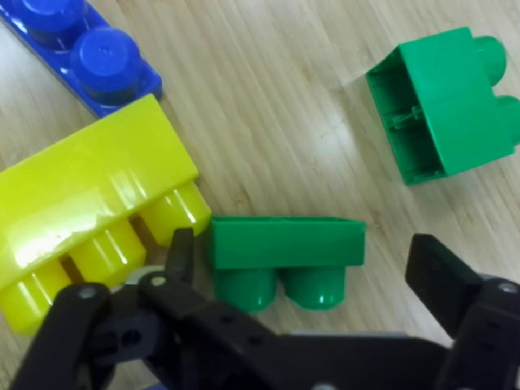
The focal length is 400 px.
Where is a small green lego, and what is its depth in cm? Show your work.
Pixel: (457, 128)
Opposite edges: (427, 37), (472, 167)
Size in the image = √((472 − 427)² + (167 − 37)²) = 138 px
True size ≈ 6.3 cm
Depth = focal length × true size / size in the image = 400 × 6.3 / 138 = 18.3 cm
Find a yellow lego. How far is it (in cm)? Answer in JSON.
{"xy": [48, 212], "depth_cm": 14.8}
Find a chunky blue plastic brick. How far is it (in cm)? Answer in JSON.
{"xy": [86, 50], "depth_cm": 14.9}
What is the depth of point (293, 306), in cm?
18.9
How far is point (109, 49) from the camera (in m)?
0.151
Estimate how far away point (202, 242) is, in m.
0.185
